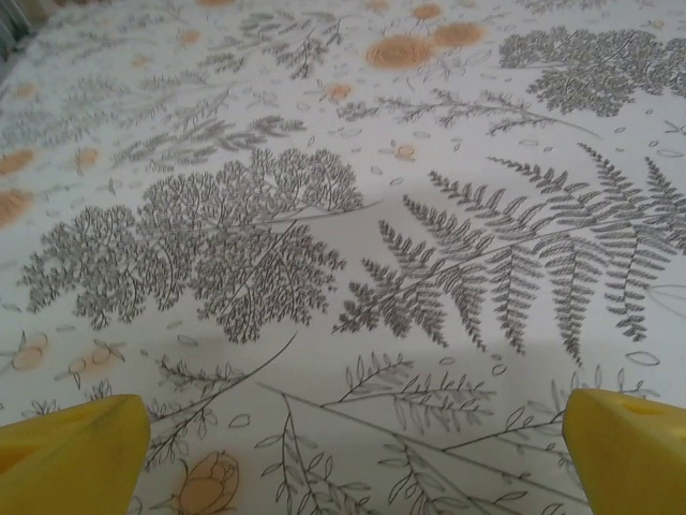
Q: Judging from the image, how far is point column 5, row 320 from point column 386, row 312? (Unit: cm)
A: 15.7 centimeters
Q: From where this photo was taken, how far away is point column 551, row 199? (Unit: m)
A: 0.179 meters
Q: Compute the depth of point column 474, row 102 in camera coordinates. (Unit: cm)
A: 22.4 centimeters
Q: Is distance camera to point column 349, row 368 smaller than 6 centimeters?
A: no
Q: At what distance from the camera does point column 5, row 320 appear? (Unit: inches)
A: 6.8 inches
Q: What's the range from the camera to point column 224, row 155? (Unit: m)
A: 0.220 meters
